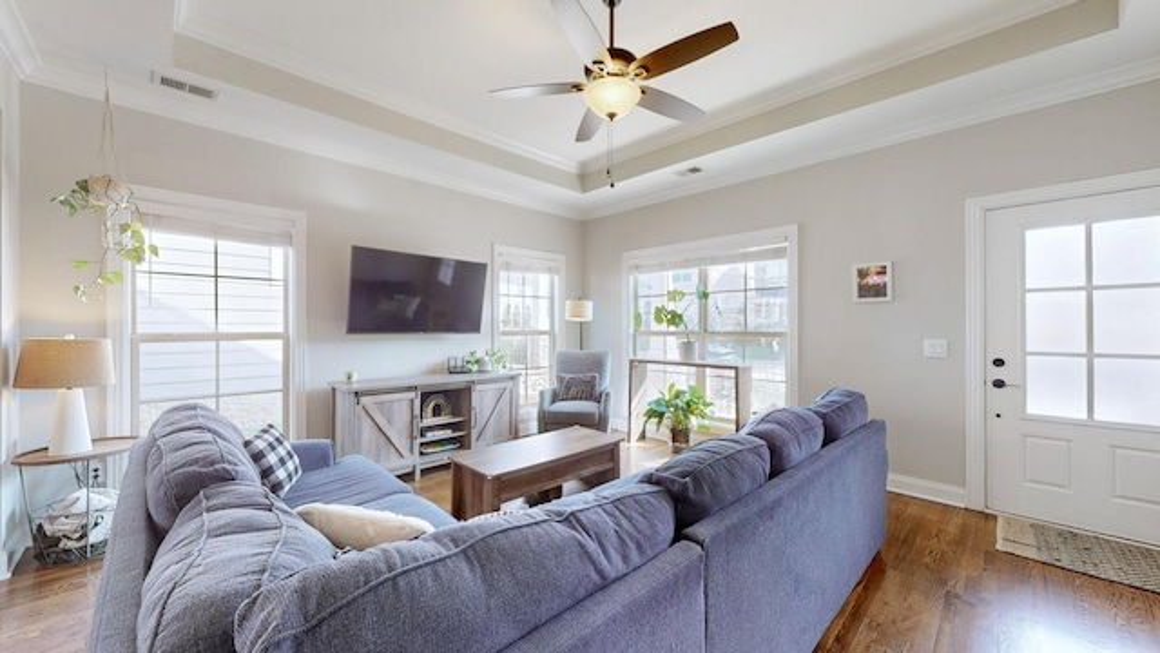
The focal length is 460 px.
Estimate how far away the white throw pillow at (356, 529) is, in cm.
118.5
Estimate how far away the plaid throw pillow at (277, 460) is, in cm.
207.4
